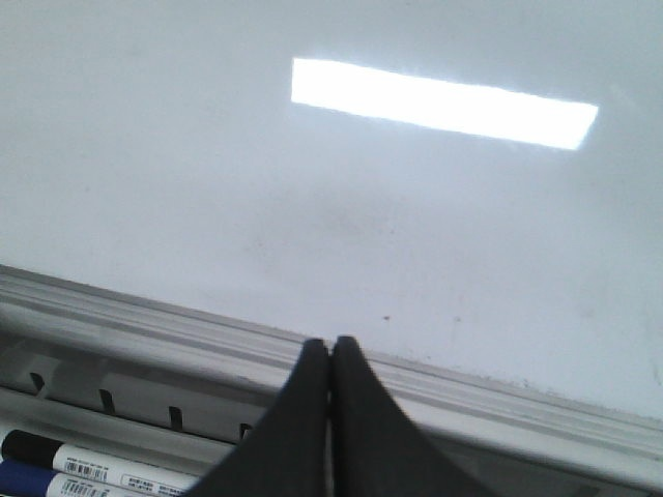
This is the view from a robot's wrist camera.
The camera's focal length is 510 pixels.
The camera sees the rail at (156, 320) at a depth of 166 mm.
The distance from the camera to pixel (636, 64) is 184 mm.
Between pixel (576, 403) and pixel (311, 410), the more distant from the lens is pixel (576, 403).
The z-distance from the camera to pixel (537, 121) is 182 mm.
Judging by eye, pixel (290, 31) is 187 mm from the camera.
The distance of pixel (576, 403) from the rail at (156, 320) is about 135 mm.
Between pixel (597, 432) and pixel (96, 191), the greater distance from the camera belongs to pixel (96, 191).
